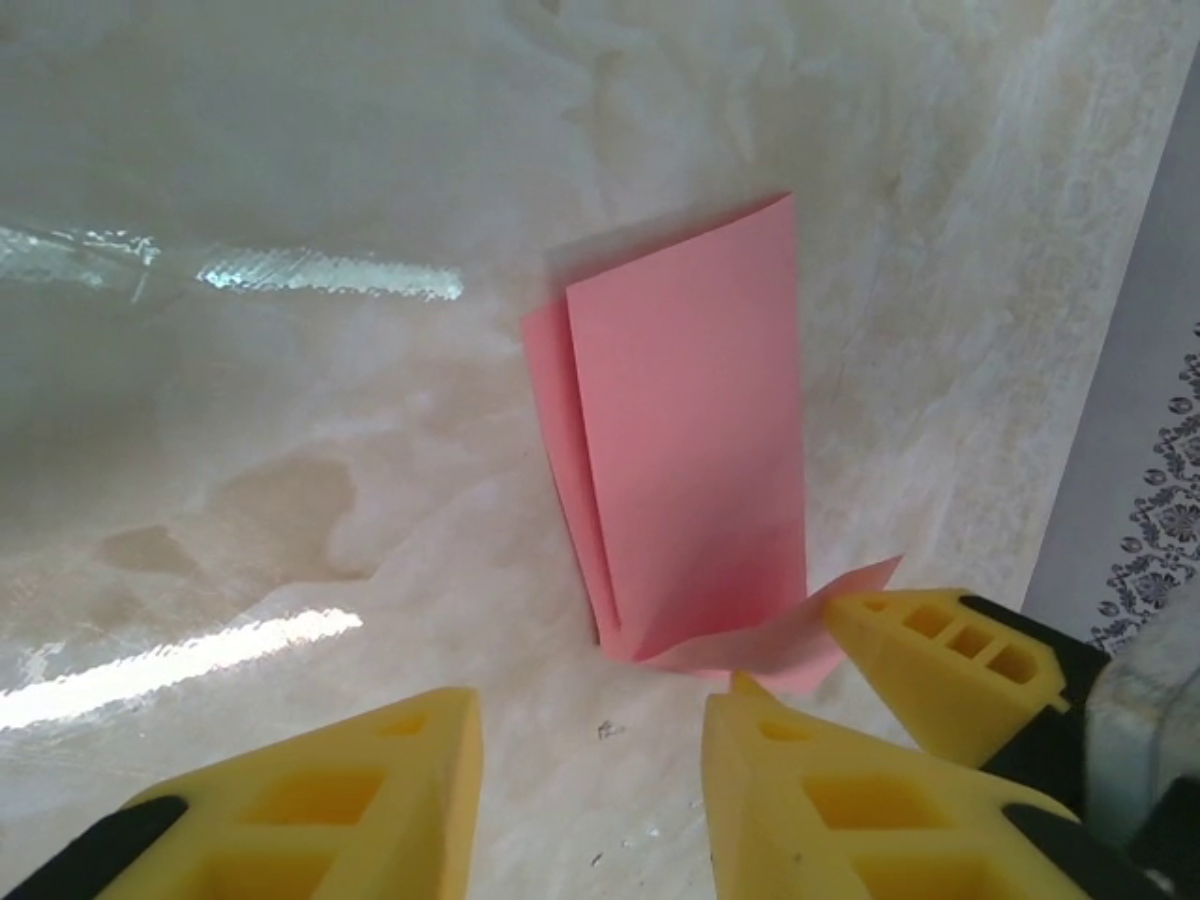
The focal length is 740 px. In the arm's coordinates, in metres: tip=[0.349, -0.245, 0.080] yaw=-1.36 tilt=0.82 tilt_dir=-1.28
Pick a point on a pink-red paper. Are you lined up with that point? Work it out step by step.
Pink-red paper: pixel (664, 364)
Where the gripper would land if lowered vertically: (338, 548)
Offset right in the image ~ 0.089 m
Offset up in the image ~ 0.018 m
Image right, in the arm's axes = (cos(yaw), sin(yaw)) = (cos(-1.36), sin(-1.36)) = (0.209, -0.978)
Image up, in the arm's axes = (-sin(yaw), cos(yaw)) = (0.978, 0.209)
Move = offset right * image right + offset up * image up = 0.089 * (0.209, -0.978) + 0.018 * (0.978, 0.209) = (0.036, -0.083) m
Goal = tip + move = (0.349, -0.245) + (0.036, -0.083) = (0.385, -0.328) m
Length of the move = sqrt(0.036**2 + (-0.083)**2) = 0.090 m
Lined up (within 0.02 m)? 0.090 >= 0.02, so no
